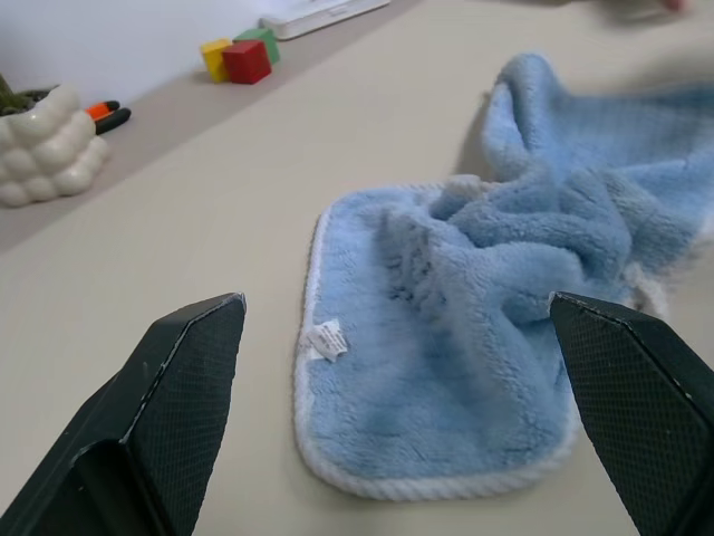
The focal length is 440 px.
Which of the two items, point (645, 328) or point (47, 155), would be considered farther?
point (47, 155)

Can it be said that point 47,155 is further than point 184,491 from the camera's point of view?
Yes

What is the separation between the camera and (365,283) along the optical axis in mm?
241

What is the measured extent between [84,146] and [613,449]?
0.50 m

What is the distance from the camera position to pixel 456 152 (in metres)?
0.33

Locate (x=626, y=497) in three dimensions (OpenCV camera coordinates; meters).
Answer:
(0.045, 0.038, 0.072)

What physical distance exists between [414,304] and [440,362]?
3.7 cm

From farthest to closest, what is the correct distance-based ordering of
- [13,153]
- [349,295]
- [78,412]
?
[13,153]
[349,295]
[78,412]

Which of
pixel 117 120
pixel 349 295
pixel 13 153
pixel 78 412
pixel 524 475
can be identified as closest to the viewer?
pixel 78 412

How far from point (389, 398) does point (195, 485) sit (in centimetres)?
12.0

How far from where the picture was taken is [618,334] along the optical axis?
7.5cm

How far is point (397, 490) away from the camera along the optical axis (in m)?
0.16

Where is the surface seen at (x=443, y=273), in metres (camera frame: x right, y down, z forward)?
(0.036, 0.001, 0.185)

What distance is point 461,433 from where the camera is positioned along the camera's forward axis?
167 mm

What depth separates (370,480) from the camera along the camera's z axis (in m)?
0.17

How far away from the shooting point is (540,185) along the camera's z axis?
0.20 m

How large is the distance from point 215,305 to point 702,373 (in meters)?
0.08

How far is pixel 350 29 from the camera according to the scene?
63.6 centimetres

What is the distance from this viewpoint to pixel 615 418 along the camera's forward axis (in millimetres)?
76

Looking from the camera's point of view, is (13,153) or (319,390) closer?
(319,390)

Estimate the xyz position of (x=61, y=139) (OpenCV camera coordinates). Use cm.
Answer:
(-27.6, -12.2, 40.3)

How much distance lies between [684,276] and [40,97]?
0.54 m

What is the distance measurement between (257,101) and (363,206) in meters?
0.28
